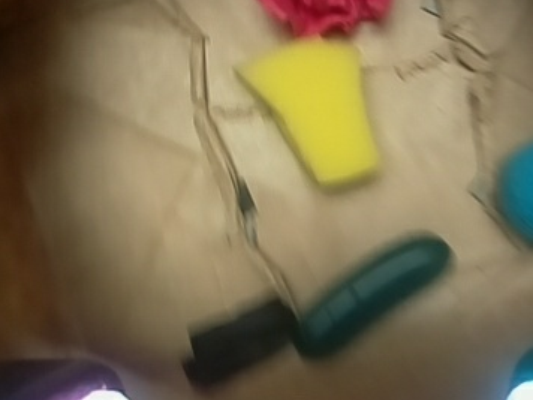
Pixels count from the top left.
Quick one: the yellow sponge narrower than 0.9 in?
Answer:
No.
Taking the yellow sponge as the reference point, is the bag at pixel (77, 194) to the right or to the left in the picture?
Answer:
left
The plastic pickle at pixel (372, 294) needs to end up where the yellow sponge at pixel (316, 113) is; how far left/right, up/down and forward/back should it go by the camera's axes? I need it in inches. Positive means right and down and forward.
Answer:
[-0.9, -2.8, -0.8]
As the frame is displayed, does the plastic pickle sit down or up from the bag at pixel (77, 194)?
Answer:
down
